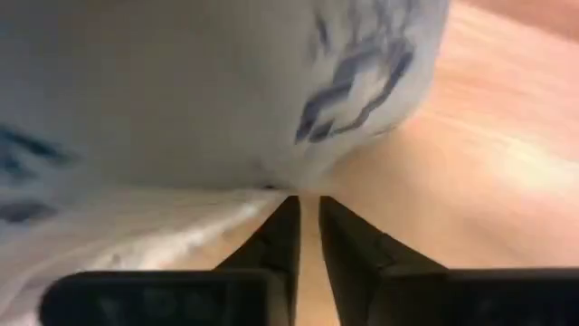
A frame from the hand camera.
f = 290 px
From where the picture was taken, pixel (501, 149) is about 4in away.
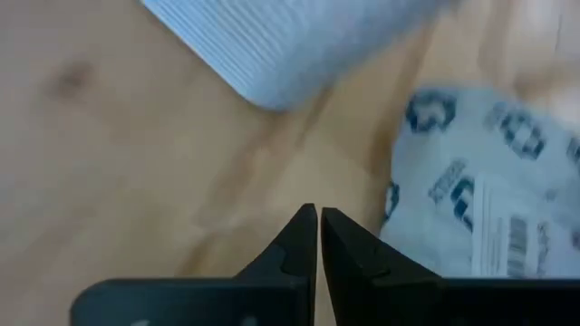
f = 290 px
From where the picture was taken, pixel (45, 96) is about 4in away.
